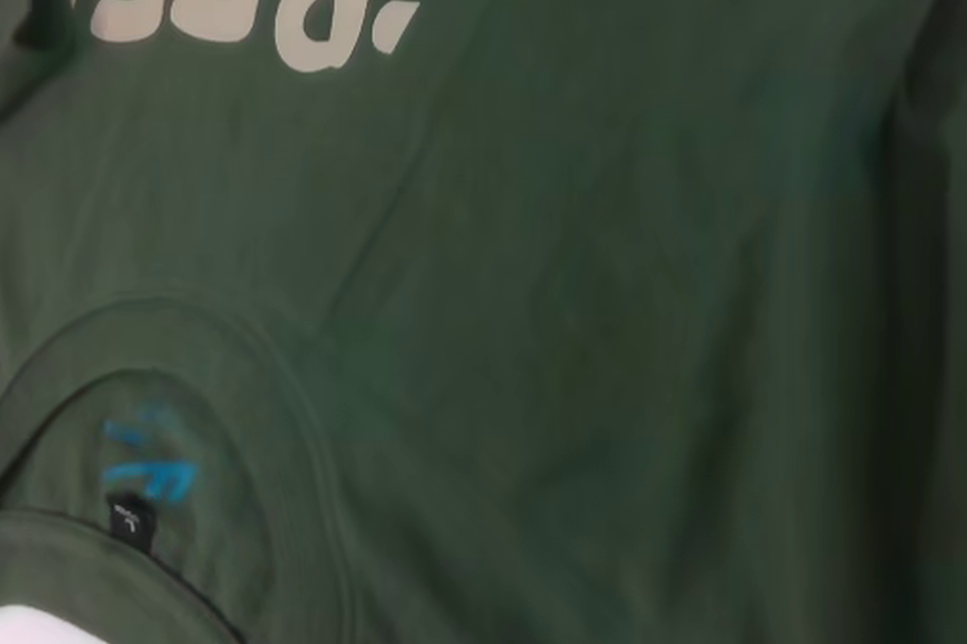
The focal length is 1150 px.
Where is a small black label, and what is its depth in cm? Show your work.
Location: (133, 521)
Opposite edges: (131, 492), (131, 544)
Apparent size = 544 - 492 = 52 px
Actual size ~ 1.4 cm
Distance = focal length * actual size / apparent size = 1150 * 1.4 / 52 = 31.0 cm
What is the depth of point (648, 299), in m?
0.232
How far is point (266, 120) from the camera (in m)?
0.303
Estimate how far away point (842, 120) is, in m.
0.209
